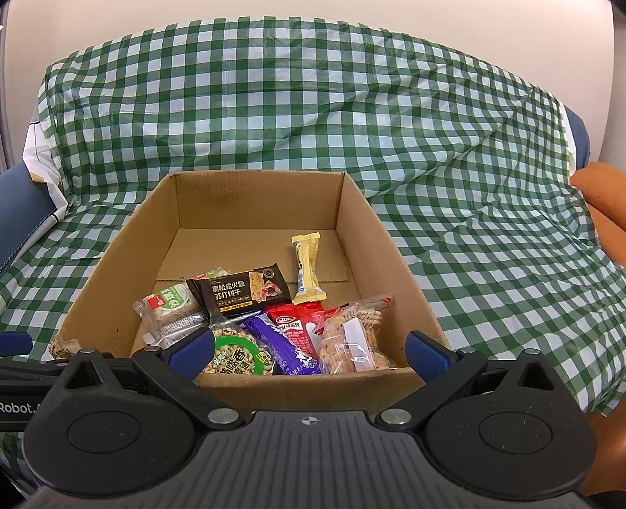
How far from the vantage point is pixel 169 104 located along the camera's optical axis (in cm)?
55.2

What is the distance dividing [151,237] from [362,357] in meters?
0.30

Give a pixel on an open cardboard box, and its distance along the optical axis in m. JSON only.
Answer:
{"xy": [157, 212], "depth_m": 0.364}

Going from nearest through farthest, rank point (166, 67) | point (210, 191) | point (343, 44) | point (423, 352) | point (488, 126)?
point (423, 352), point (210, 191), point (166, 67), point (343, 44), point (488, 126)

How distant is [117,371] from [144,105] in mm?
693

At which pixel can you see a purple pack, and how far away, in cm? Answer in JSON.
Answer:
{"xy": [278, 345], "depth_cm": 25.7}

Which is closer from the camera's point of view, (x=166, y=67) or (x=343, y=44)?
(x=166, y=67)

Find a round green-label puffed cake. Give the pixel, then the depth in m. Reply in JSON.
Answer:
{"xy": [239, 352], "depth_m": 0.248}

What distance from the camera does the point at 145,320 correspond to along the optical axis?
0.28 m

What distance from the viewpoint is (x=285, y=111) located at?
60.5 centimetres

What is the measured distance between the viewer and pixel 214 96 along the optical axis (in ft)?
1.87

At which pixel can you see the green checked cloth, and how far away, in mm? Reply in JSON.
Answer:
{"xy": [489, 235], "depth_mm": 591}

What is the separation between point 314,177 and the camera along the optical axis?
1.439ft

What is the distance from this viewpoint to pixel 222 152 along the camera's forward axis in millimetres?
600

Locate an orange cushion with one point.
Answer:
[607,196]

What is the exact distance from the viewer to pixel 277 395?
15.0 centimetres

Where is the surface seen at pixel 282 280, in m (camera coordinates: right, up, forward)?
(-0.033, -0.022, 0.353)

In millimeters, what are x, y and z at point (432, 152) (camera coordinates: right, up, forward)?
(289, 259, 612)

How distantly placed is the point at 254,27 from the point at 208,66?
14.7 cm

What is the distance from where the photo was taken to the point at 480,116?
0.66 meters

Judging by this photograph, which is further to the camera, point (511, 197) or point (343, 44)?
point (511, 197)

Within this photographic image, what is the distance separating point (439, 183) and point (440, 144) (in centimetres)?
10.3

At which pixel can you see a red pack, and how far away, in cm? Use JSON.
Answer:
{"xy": [297, 325], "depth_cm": 30.2}
